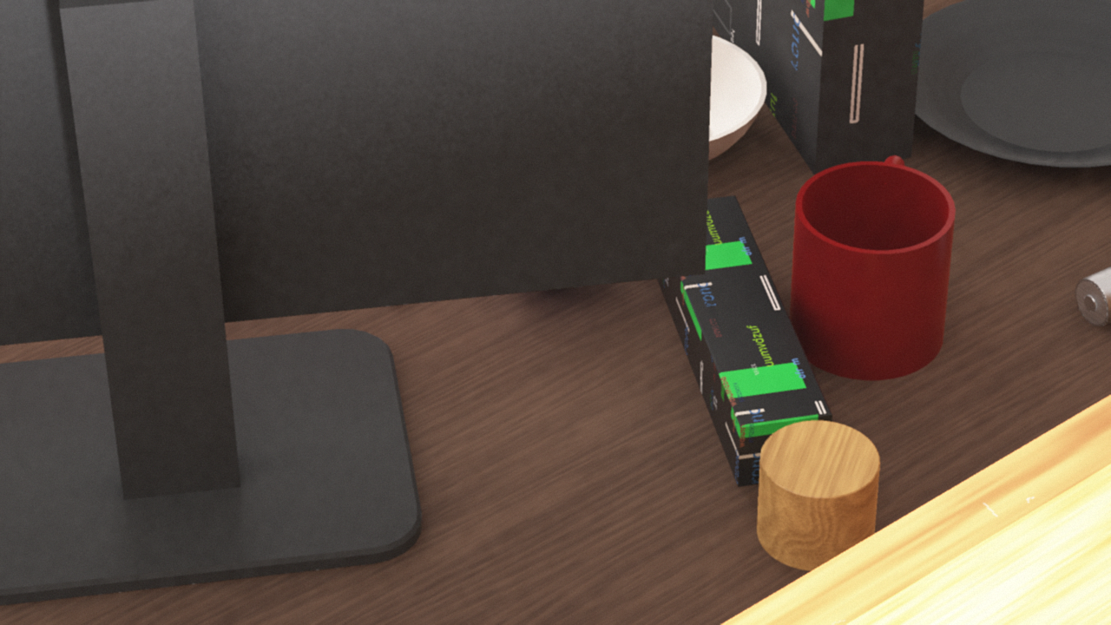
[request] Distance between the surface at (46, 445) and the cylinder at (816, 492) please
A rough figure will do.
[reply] 37 centimetres.
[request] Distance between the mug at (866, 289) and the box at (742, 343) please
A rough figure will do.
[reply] 7 centimetres.
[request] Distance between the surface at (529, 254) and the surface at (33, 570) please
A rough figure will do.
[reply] 27 centimetres.
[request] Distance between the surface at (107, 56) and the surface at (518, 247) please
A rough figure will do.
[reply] 23 centimetres.
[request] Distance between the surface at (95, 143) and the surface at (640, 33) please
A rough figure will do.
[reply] 24 centimetres.
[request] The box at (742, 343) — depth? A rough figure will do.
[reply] 141 centimetres.
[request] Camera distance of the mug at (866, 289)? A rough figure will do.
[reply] 142 centimetres.
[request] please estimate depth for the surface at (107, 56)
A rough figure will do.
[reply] 122 centimetres.
